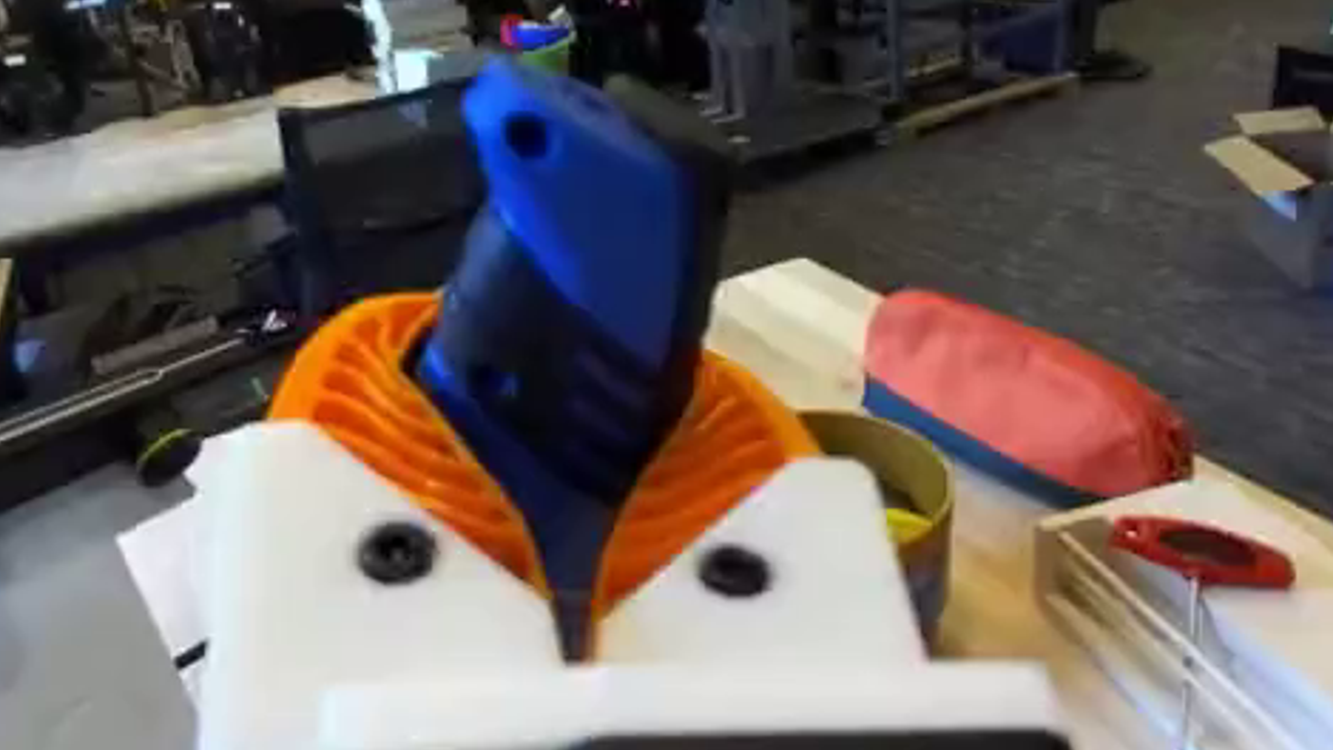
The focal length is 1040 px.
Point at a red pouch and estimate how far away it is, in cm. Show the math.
Position in the image: (1030, 407)
Edge pixels: (868, 331), (1175, 479)
Apparent size = sqrt((1175 - 868)^2 + (479 - 331)^2) = 341 px
Physical size: about 22.5 cm
Depth = focal length * physical size / apparent size = 1040 * 22.5 / 341 = 68.6 cm
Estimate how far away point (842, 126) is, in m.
4.175
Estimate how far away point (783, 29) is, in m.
4.373
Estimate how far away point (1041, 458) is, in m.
0.640
